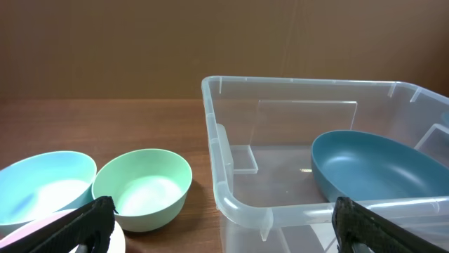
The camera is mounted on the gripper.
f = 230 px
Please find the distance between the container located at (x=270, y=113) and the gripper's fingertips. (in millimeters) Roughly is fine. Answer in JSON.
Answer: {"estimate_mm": 322}
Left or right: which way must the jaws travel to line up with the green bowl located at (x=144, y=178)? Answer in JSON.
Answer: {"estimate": "left"}
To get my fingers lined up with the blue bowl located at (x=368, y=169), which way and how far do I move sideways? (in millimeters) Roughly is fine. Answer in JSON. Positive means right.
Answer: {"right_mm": 232}
